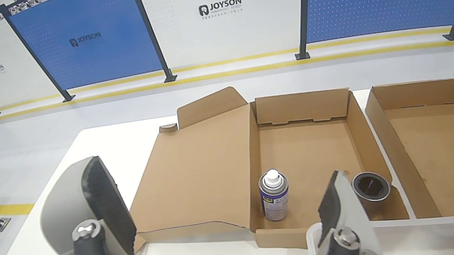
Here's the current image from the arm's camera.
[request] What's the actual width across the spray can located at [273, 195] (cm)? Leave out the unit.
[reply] 4.0
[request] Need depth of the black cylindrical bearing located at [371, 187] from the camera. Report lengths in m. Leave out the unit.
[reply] 0.330
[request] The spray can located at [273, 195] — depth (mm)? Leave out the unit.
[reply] 325
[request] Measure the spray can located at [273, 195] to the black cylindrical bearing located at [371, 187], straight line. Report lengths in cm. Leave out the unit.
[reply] 15.2
